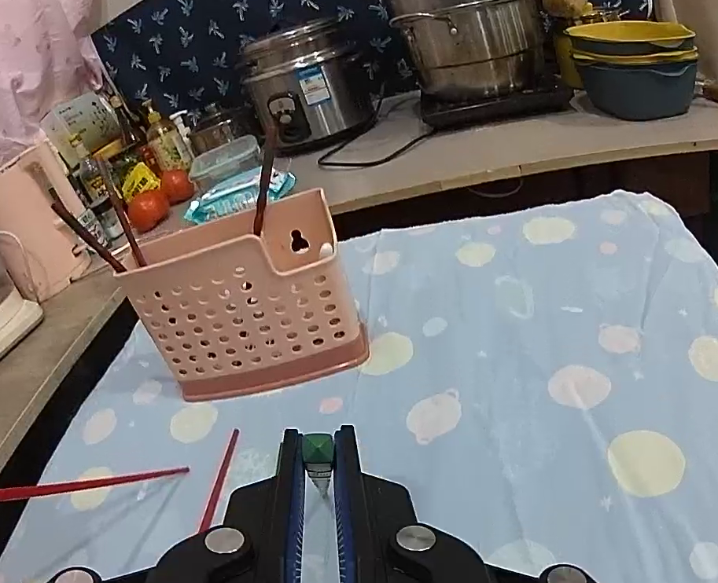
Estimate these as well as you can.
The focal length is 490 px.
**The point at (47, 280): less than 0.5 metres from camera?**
no

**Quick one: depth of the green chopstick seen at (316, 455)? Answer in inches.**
4.4 inches

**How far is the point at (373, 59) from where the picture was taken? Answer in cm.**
114.0 centimetres

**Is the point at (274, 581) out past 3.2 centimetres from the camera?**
yes

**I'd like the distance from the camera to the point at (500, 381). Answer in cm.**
36.0 centimetres

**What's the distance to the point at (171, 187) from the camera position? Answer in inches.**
38.3 inches

